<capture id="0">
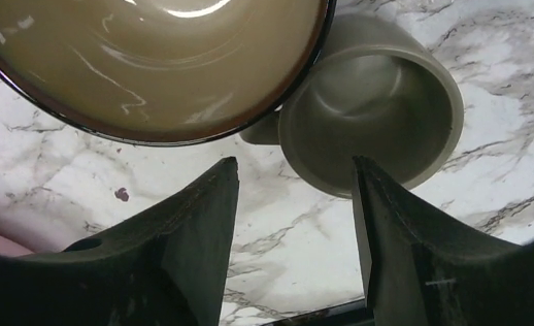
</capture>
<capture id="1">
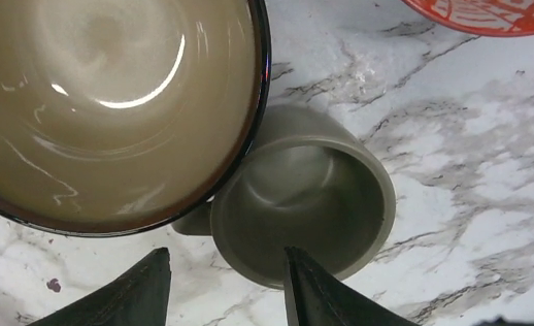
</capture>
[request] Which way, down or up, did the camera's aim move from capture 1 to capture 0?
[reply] down
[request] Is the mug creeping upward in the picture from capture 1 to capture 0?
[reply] yes
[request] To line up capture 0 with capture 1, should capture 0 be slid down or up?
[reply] down
